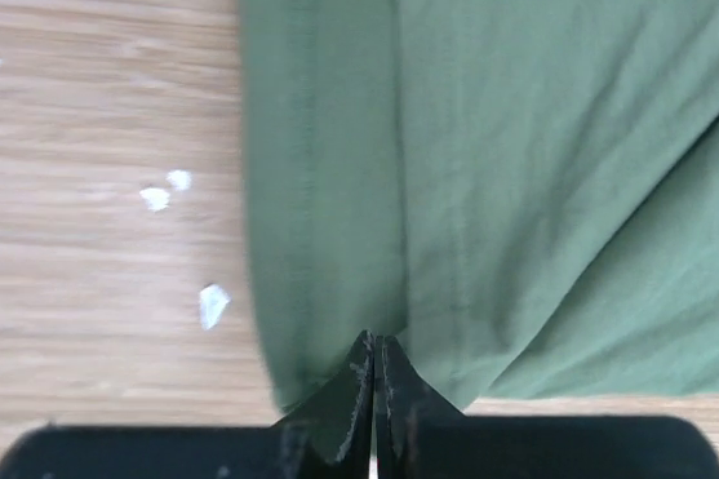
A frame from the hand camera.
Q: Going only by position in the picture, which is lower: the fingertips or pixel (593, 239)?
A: The fingertips.
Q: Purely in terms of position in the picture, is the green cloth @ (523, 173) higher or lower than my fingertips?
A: Higher.
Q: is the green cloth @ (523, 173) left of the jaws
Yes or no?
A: No.
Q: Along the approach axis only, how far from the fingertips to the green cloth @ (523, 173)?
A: 6.1 centimetres.
